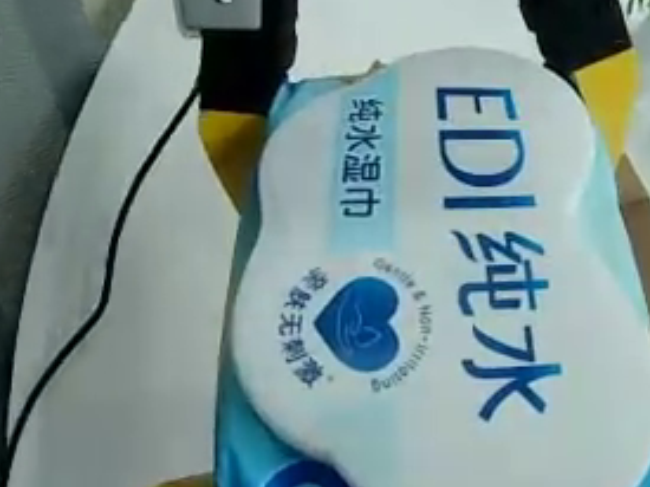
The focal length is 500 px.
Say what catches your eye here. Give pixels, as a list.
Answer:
- black cable [69,348]

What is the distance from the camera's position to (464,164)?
0.091m

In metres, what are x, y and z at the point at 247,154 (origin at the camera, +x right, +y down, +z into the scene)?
(-0.021, -0.023, 0.131)

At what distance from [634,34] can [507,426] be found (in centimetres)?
73.0

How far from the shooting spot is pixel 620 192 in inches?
15.63

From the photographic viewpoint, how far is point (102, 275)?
26.4 centimetres

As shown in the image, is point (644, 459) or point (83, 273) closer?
point (644, 459)

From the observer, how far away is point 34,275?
24.8 cm

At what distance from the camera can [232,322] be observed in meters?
0.084

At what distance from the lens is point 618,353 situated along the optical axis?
67mm

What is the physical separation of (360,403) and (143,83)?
0.319 meters

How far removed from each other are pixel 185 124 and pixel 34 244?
12.8cm

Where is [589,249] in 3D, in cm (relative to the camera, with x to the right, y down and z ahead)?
(4.5, 0.1, 7.7)

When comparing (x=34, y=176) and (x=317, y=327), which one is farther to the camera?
(x=34, y=176)

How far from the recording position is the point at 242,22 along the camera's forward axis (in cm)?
11.4

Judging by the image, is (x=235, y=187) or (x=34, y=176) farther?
(x=34, y=176)

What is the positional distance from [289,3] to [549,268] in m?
0.091

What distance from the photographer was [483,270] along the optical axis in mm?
78
